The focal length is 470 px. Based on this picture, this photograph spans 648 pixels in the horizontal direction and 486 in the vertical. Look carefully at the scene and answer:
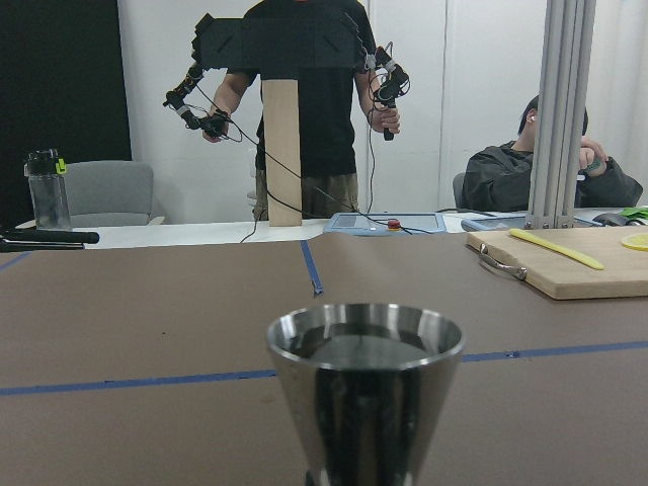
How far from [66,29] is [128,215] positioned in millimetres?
907

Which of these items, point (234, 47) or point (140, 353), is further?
point (234, 47)

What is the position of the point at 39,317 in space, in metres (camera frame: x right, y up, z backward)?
(-0.273, -0.069, -0.450)

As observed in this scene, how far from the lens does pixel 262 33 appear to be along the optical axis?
3.967 feet

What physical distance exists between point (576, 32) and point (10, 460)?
0.797 m

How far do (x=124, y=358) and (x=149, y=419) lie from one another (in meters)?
0.094

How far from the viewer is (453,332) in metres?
0.229

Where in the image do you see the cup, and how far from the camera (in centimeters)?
[363, 391], 16.9 centimeters

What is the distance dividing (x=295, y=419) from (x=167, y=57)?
8.360 feet

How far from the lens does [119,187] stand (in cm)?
223.0

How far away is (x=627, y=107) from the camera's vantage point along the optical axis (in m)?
2.475

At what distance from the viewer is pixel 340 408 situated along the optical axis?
173 millimetres

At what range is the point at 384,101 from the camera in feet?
4.653

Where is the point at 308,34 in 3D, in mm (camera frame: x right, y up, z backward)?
(-42, 546, -1220)

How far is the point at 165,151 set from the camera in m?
2.496

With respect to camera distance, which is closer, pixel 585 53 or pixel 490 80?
pixel 585 53

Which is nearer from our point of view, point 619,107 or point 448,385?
point 448,385

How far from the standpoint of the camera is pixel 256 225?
1.361m
